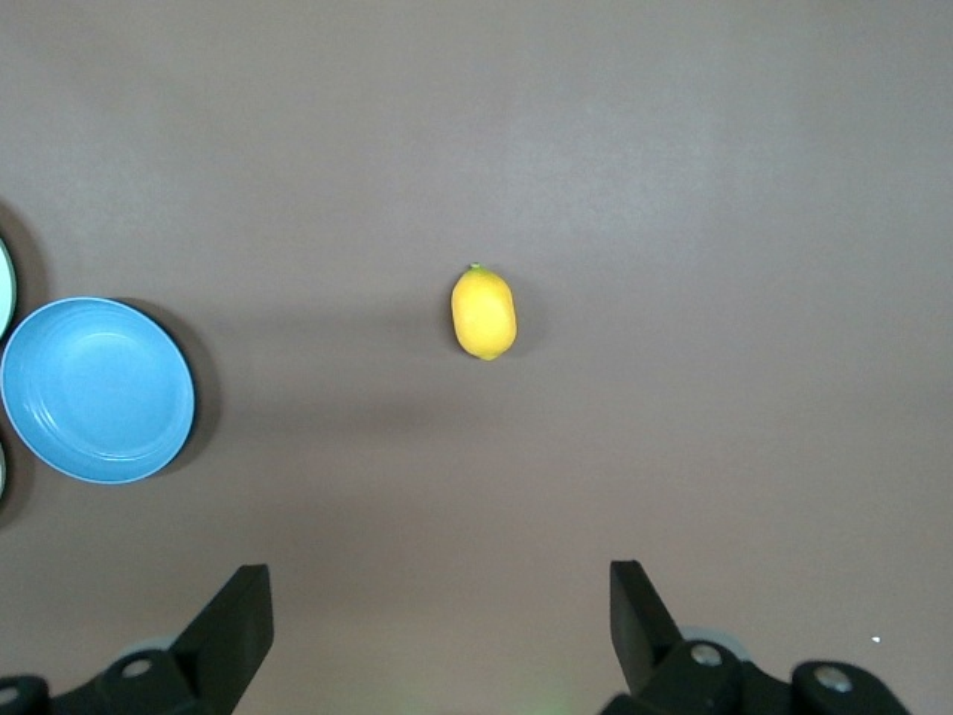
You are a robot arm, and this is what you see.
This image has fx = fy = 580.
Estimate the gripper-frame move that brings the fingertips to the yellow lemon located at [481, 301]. right by 1.6 cm, up by 7.0 cm and forward by 37.7 cm
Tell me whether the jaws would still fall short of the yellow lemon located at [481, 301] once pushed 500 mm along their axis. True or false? false
